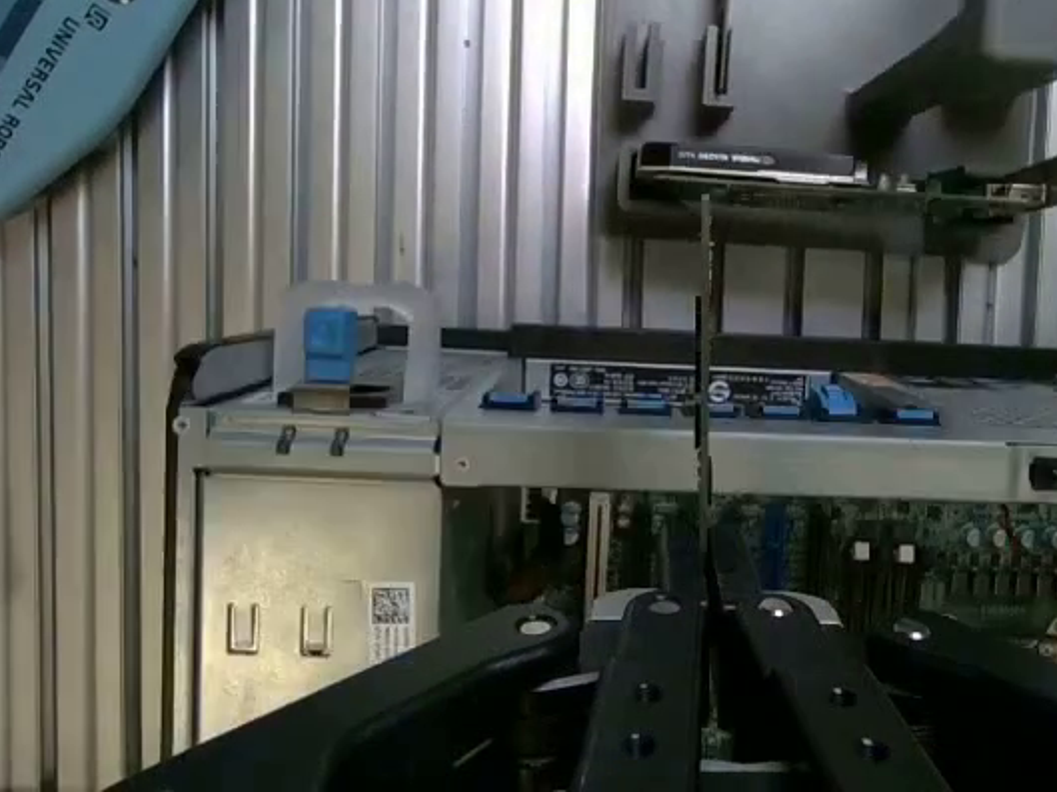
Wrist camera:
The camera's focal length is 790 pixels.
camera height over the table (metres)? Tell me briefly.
The camera is 0.380 m above the table.
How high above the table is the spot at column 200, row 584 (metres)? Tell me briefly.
Relative to the table, the height of the spot at column 200, row 584 is 0.164 m.
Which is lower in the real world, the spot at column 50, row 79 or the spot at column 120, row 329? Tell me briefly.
The one that's lower is the spot at column 120, row 329.
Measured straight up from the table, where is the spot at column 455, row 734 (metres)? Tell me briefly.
Measured up from the table, the spot at column 455, row 734 is at 0.290 m.
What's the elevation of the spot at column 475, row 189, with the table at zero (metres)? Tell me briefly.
Measured up from the table, the spot at column 475, row 189 is at 0.000 m.
